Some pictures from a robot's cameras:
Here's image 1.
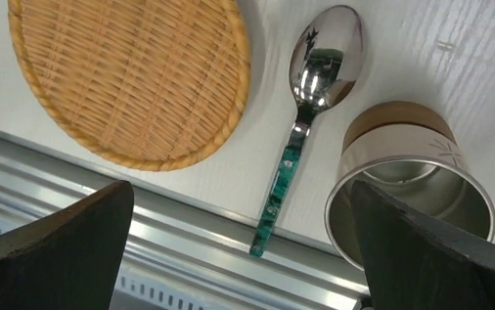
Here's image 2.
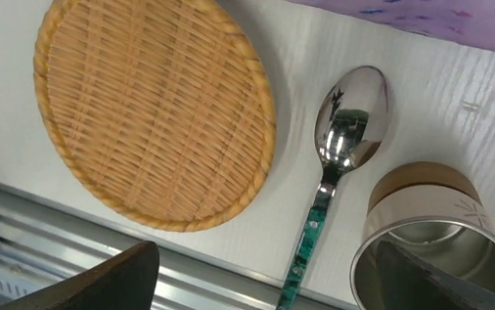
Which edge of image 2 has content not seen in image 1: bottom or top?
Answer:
top
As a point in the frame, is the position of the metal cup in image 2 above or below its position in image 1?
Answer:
below
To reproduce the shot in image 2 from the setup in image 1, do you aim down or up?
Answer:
up
